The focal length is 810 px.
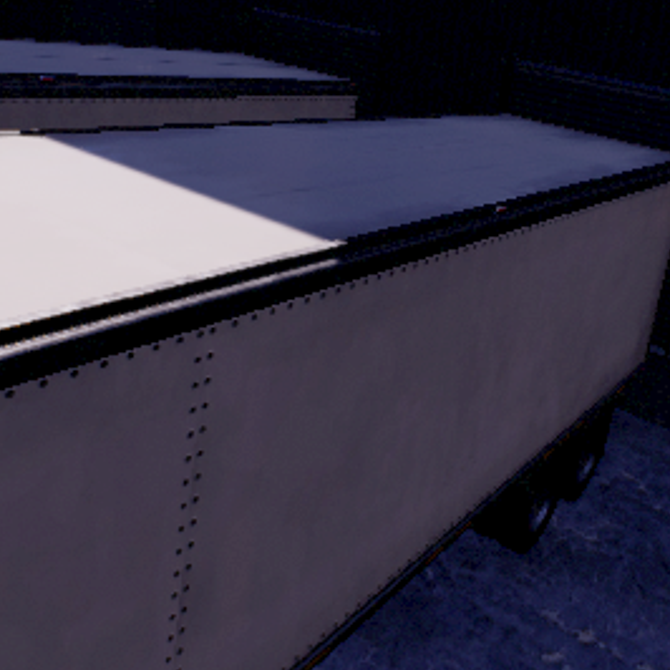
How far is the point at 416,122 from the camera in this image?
28.3ft

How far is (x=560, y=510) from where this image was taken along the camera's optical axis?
30.8 feet

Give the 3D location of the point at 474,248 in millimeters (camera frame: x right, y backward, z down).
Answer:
(953, -5310, -598)

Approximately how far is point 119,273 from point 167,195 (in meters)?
1.28

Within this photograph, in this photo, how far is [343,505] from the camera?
511cm

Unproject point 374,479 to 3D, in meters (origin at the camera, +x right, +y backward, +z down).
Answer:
(0.28, -5.31, 0.88)

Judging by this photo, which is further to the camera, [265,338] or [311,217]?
[311,217]

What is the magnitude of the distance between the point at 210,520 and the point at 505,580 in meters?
5.01

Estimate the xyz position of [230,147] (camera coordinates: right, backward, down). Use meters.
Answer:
(-0.76, -6.06, -1.43)

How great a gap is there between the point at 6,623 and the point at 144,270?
1385mm

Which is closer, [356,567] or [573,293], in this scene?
[356,567]

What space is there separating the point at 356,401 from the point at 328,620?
156 centimetres

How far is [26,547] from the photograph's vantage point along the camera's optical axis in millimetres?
3305

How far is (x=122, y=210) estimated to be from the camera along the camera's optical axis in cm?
426

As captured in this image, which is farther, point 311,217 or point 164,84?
point 164,84

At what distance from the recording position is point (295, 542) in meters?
4.82

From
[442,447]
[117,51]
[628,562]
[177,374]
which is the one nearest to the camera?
[177,374]

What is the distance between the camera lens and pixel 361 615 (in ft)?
19.0

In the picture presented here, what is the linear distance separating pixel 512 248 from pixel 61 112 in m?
5.01

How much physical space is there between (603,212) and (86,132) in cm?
441

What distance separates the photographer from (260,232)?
4.20 m

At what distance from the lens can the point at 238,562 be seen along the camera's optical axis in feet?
14.6

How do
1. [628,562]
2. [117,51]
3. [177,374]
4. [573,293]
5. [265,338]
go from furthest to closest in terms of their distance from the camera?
[117,51] → [628,562] → [573,293] → [265,338] → [177,374]
